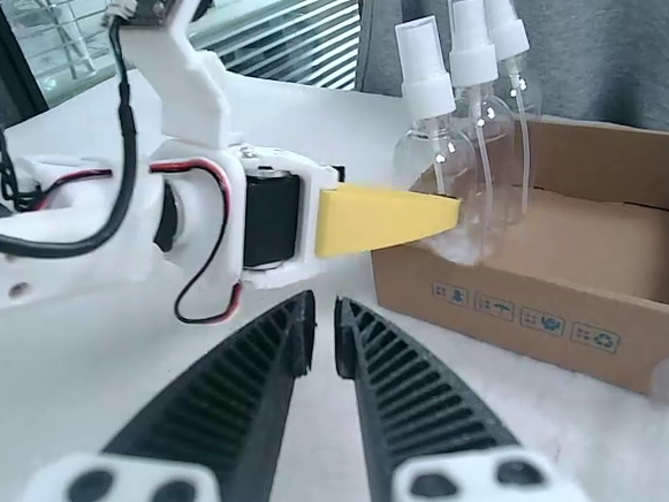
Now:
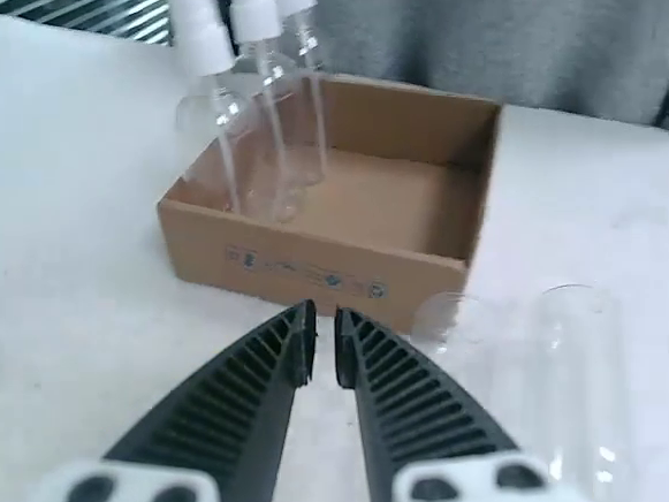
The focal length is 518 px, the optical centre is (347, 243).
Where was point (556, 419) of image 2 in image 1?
out of view
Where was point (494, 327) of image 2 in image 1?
out of view
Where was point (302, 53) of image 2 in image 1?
[512, 95]
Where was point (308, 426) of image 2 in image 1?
hidden
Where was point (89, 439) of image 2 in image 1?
[307, 460]
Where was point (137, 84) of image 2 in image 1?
[337, 136]
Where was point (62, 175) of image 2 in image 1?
hidden
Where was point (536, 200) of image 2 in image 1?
out of view
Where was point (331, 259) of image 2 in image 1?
[551, 302]
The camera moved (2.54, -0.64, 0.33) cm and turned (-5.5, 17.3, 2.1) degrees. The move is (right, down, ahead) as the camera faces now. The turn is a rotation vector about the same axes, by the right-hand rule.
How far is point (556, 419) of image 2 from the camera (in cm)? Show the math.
Match in image 1: out of view, so can't triangulate
Depth by eye ≈ 24.2 cm
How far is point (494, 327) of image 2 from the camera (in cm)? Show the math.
Match in image 1: out of view, so can't triangulate
Depth by eye ≈ 28.0 cm
